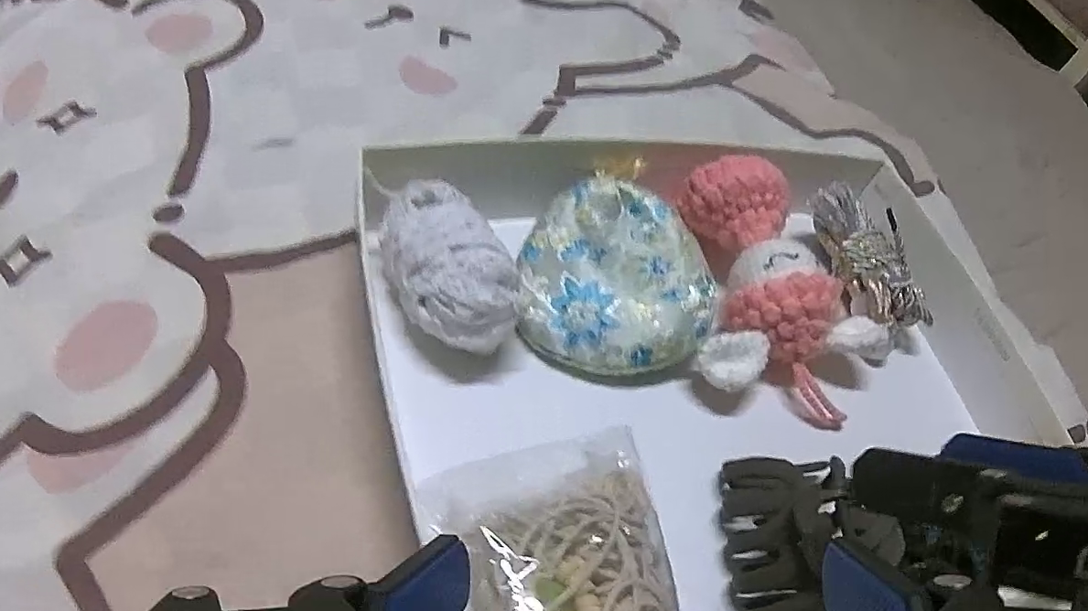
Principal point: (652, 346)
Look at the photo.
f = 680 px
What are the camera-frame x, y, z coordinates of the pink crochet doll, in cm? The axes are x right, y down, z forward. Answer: (5.5, -4.7, 29.5)
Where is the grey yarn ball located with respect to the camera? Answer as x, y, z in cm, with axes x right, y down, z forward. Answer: (-7.4, -4.0, 24.4)
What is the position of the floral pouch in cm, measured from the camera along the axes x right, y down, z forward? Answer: (-1.4, -3.9, 28.4)
